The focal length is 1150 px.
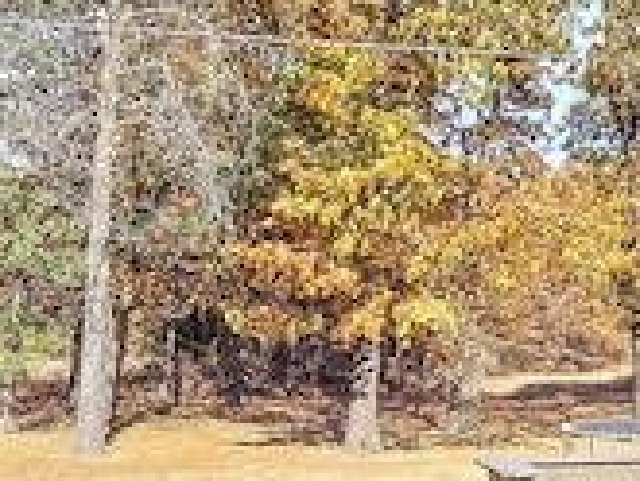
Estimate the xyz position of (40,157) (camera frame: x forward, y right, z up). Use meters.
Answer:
(15.99, -3.46, 1.08)

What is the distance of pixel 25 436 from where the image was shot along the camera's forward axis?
17.2 metres

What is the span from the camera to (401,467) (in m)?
12.0

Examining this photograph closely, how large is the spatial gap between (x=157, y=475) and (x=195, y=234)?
4058mm

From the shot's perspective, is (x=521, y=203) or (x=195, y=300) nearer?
(x=521, y=203)

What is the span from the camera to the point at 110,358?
17.5m

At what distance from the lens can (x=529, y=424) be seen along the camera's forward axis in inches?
671

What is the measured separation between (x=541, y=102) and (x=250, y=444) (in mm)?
5758

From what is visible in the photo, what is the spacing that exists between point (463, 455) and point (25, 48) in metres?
8.37

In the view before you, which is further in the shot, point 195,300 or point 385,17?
point 195,300

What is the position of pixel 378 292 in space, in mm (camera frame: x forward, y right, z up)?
(12873, 700, -579)

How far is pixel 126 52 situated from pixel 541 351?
17.4 m

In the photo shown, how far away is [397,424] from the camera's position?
1780 centimetres

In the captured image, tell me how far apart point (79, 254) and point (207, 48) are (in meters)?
3.58

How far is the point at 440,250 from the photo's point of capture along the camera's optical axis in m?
12.4

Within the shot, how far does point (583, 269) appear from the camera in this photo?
12684 millimetres

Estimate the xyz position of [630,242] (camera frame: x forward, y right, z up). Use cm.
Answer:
(1322, 369, -2)

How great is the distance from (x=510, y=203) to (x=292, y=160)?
2437 mm

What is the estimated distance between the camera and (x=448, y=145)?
13.1m

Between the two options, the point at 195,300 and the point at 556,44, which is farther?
the point at 195,300

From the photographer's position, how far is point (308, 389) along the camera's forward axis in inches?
969
